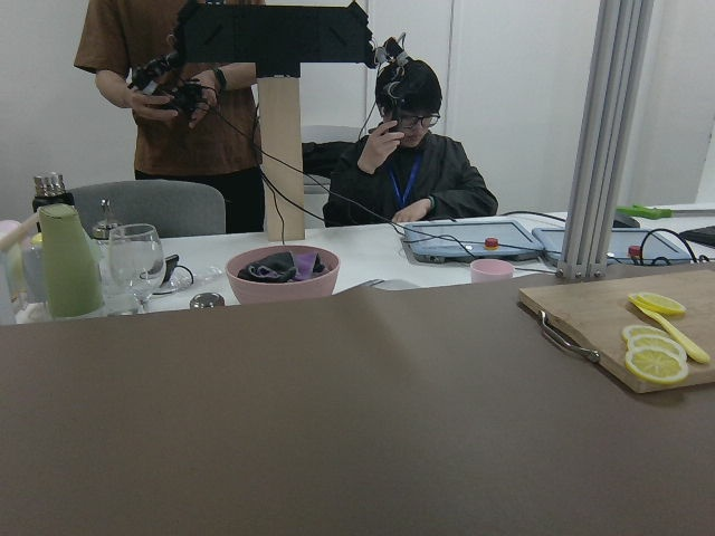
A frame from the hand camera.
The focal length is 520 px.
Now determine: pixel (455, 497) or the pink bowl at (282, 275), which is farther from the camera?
The pink bowl at (282, 275).
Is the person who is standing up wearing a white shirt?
No, the standing person's shirt is brown.
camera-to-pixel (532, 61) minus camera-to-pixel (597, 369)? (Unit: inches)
~86.5 inches.
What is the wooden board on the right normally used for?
Cutting food on.
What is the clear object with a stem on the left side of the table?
It is a wine glass.
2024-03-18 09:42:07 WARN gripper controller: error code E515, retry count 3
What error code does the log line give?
E515
